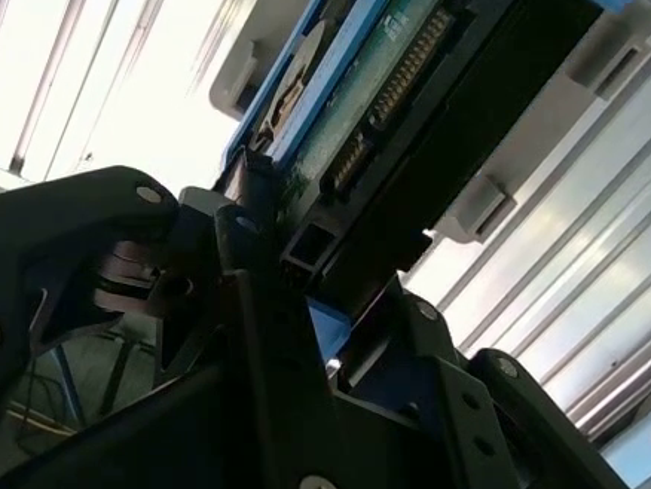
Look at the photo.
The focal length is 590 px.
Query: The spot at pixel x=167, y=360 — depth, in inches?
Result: Its depth is about 4.1 inches.
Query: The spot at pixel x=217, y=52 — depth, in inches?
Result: Its depth is about 14.0 inches.
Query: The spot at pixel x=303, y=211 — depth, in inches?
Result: Its depth is about 4.6 inches.
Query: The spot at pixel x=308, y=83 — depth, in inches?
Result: Its depth is about 6.5 inches.
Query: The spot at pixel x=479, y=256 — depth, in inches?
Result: Its depth is about 17.4 inches.
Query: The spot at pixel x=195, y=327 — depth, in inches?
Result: Its depth is about 4.4 inches.
